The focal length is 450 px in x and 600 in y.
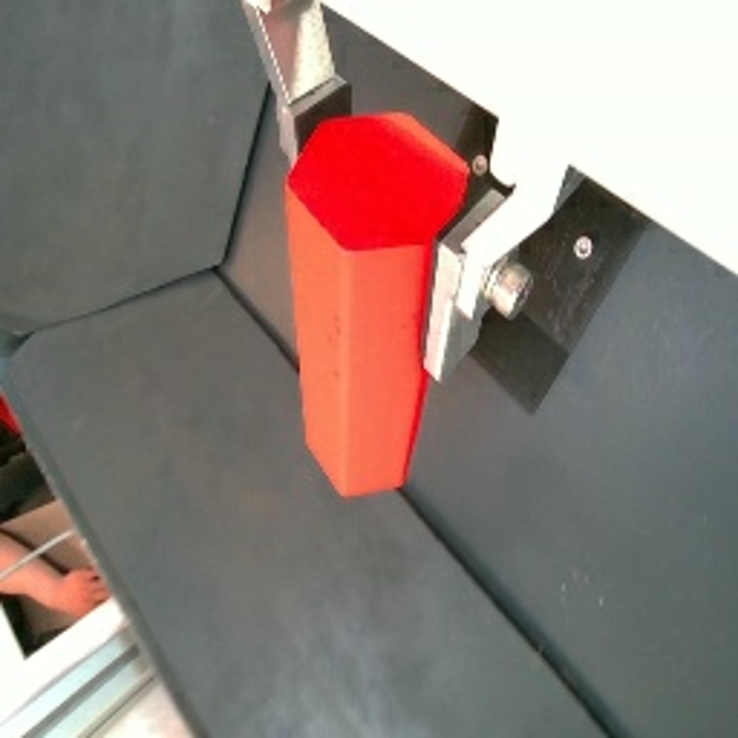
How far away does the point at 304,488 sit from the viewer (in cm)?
37.7

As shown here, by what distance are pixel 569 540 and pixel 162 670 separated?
1.028 ft

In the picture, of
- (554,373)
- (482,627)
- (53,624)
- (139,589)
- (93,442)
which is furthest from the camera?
(53,624)

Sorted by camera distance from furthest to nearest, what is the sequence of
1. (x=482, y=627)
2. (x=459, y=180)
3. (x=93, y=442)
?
(x=93, y=442)
(x=482, y=627)
(x=459, y=180)

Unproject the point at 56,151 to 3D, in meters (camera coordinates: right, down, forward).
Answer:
(-0.262, -0.141, 0.383)

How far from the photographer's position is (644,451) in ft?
0.906

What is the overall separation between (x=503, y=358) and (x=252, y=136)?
0.855 feet

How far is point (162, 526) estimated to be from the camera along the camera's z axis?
0.379 metres

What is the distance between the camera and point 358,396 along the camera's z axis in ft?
0.470

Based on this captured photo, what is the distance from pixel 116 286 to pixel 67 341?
0.214 feet

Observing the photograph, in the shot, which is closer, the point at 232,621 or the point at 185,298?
the point at 232,621

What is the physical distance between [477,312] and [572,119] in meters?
0.052

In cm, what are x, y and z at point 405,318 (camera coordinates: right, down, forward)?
(1.2, -1.1, 12.6)

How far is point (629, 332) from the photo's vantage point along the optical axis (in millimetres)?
270

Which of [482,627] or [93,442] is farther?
[93,442]

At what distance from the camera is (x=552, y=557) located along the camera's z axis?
1.046ft

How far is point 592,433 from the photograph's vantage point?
11.46 inches

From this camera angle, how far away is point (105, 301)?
0.449 m

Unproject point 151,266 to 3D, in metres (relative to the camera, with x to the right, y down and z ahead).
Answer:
(-0.204, -0.075, 0.437)

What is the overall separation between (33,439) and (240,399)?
0.650ft

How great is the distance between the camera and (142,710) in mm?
399

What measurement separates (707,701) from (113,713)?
44.2cm

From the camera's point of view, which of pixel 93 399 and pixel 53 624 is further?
pixel 53 624
